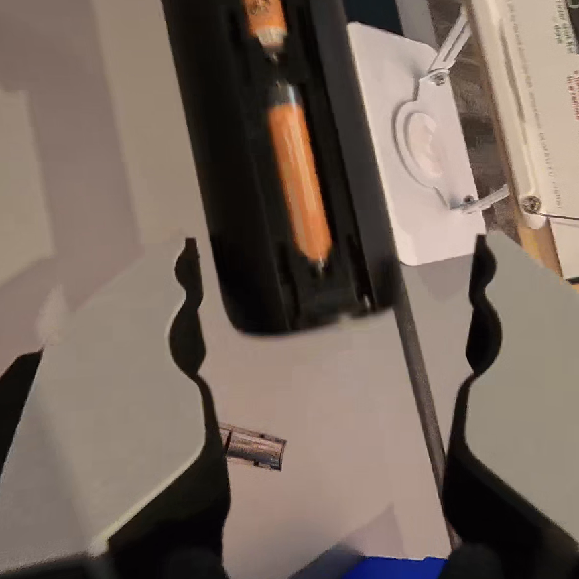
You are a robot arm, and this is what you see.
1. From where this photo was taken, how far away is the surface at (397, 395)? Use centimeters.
43.4 cm
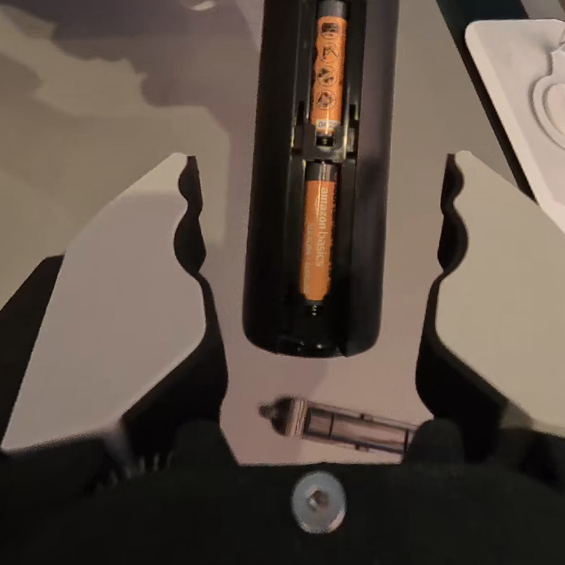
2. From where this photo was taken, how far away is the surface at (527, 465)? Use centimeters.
6.7 cm
